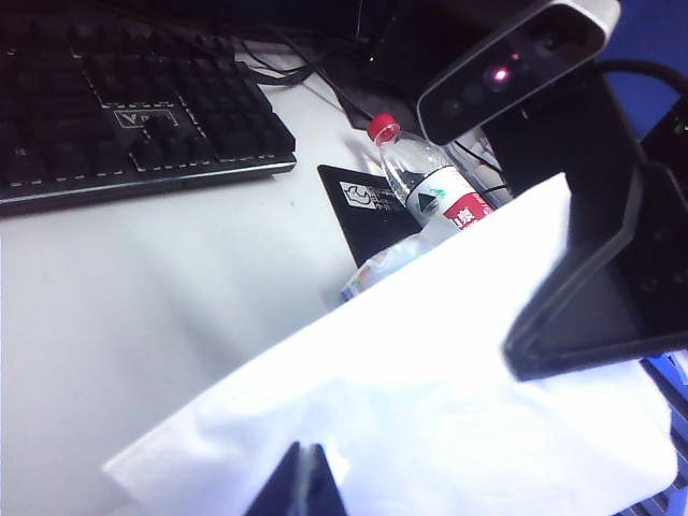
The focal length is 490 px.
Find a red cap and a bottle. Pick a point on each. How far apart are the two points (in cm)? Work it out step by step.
Red cap: pixel (383, 128), depth ≈ 50.2 cm
Bottle: pixel (426, 182), depth ≈ 46.8 cm
Offset in the image plane ≈ 7.2 cm
Depth offset = 50.2 - 46.8 = 3.4 cm
Straight-line distance = √(offset in the image plane² + depth offset²) = √(7.2² + 3.4²) = 8.0 cm
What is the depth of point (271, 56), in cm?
56.1
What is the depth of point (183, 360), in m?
0.29
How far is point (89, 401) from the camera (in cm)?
24.8
